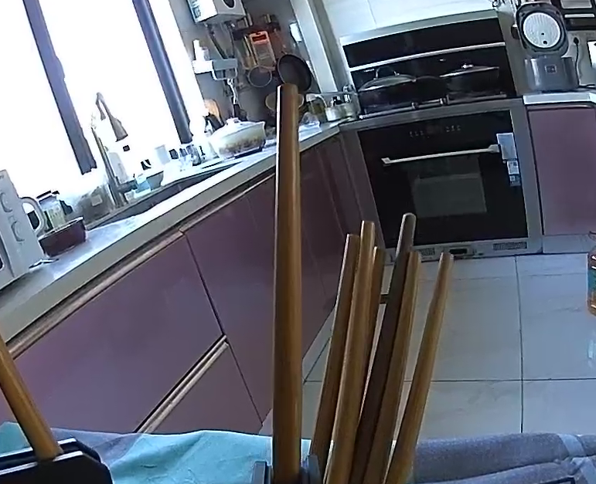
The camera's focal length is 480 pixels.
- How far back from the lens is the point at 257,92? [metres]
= 2.830
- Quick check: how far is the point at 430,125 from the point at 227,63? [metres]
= 1.149
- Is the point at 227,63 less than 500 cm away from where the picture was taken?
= Yes.
